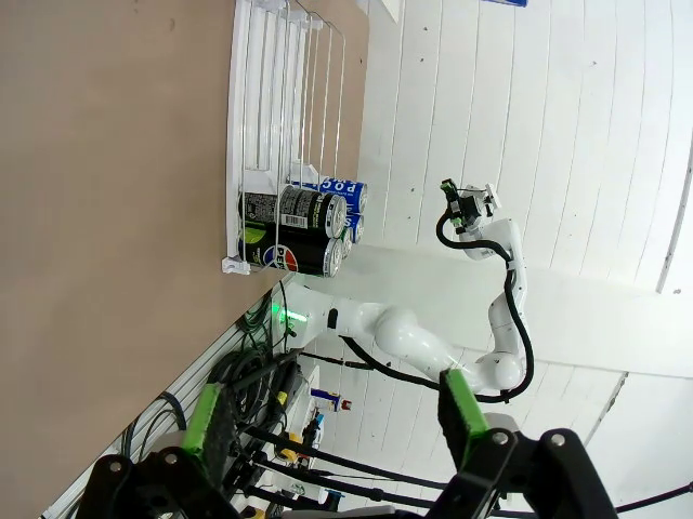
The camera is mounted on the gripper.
> Point (x=139, y=489) nearer to the lens than the tabletop at (x=109, y=216)?
yes
> For this image, determine the depth of point (x=407, y=457). Use a full sentence.
Point (x=407, y=457) lies at roughly 8.9 ft from the camera.
> In the actual world, the tabletop at (x=109, y=216) is how far from point (x=422, y=20)? Use a full sentence.
As the crow flies, the tabletop at (x=109, y=216) to point (x=422, y=20) is 6.5 ft.
> Compute the depth of point (x=413, y=465) in camera coordinates. Use a full sentence.
The z-distance from the camera to point (x=413, y=465) is 9.0 ft.
> Determine whether point (x=422, y=20) is positioned at a distance of less than 9.9 ft from the camera.
yes
> Between point (x=610, y=242) and point (x=308, y=309), which is at greater depth? Use a full sentence.
Looking at point (x=610, y=242) and point (x=308, y=309), the one further back is point (x=610, y=242).
> Report the depth value at point (x=466, y=342). Use a full sentence.
Point (x=466, y=342) is at a depth of 7.3 ft.
